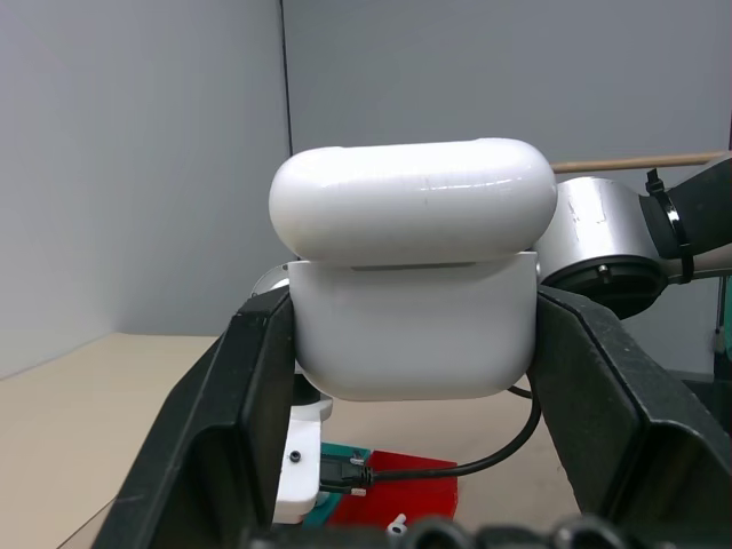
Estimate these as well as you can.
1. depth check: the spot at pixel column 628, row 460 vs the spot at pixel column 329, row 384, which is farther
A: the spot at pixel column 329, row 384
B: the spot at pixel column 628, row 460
A: the spot at pixel column 329, row 384
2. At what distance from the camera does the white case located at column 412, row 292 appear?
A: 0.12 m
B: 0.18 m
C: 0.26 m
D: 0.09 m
D: 0.09 m
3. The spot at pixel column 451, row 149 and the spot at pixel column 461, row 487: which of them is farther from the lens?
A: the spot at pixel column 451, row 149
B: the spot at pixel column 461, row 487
B: the spot at pixel column 461, row 487
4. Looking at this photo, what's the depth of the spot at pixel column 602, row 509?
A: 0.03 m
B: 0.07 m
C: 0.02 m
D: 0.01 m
B: 0.07 m
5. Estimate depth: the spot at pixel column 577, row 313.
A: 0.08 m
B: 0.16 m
A: 0.08 m
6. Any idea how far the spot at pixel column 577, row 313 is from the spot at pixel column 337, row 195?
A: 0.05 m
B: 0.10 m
A: 0.05 m
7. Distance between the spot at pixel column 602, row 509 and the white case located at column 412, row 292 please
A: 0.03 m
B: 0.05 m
B: 0.05 m
